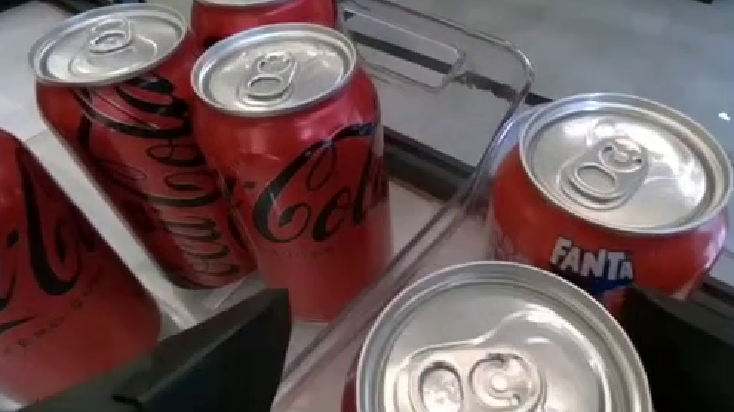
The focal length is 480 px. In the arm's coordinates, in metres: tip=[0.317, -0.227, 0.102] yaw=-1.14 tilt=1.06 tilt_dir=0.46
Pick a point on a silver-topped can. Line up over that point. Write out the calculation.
Silver-topped can: pixel (500, 375)
Spot straight below the gripper: (462, 313)
Error right in the picture ≈ 0.007 m
Error up in the picture ≈ -0.015 m
Picture right, in the arm's axes = (cos(yaw), sin(yaw)) = (cos(-1.14), sin(-1.14)) = (0.418, -0.909)
Picture up, in the arm's axes = (-sin(yaw), cos(yaw)) = (0.909, 0.418)
Move = error right × picture right + error up × picture up = 0.007 × (0.418, -0.909) + (-0.015) × (0.909, 0.418) = (-0.011, -0.013) m
Target = tip + move = (0.317, -0.227) + (-0.011, -0.013) = (0.306, -0.240) m
Length of the move = √((-0.011)² + (-0.013)²) = 0.017 m
Lined up to begin with (within 0.02 m)? 0.017 < 0.02, so yes
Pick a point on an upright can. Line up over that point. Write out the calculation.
Upright can: pixel (387, 411)
Spot straight below the gripper: (462, 313)
Error right in the picture ≈ -0.015 m
Error up in the picture ≈ -0.023 m
Picture right, in the arm's axes = (cos(yaw), sin(yaw)) = (cos(-1.14), sin(-1.14)) = (0.418, -0.909)
Picture up, in the arm's axes = (-sin(yaw), cos(yaw)) = (0.909, 0.418)
Move = error right × picture right + error up × picture up = -0.015 × (0.418, -0.909) + (-0.023) × (0.909, 0.418) = (-0.027, 0.004) m
Target = tip + move = (0.317, -0.227) + (-0.027, 0.004) = (0.290, -0.223) m
Length of the move = √((-0.027)² + 0.004²) = 0.027 m
Lined up to begin with (within 0.02 m)? 0.027 ≥ 0.02, so no
